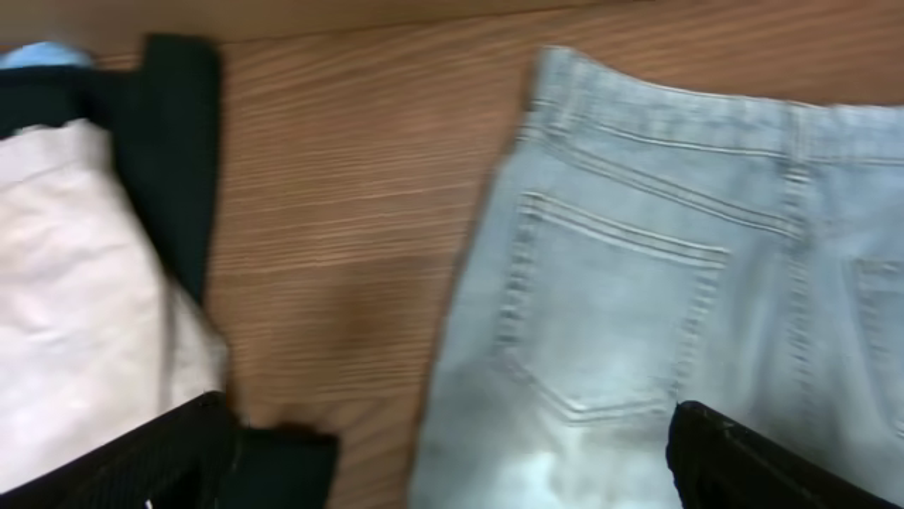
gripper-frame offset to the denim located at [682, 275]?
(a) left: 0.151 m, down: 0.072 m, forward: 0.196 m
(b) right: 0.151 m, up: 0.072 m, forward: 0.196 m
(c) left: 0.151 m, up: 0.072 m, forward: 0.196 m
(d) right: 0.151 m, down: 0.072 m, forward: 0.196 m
(d)
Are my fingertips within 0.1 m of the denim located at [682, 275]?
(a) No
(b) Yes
(a)
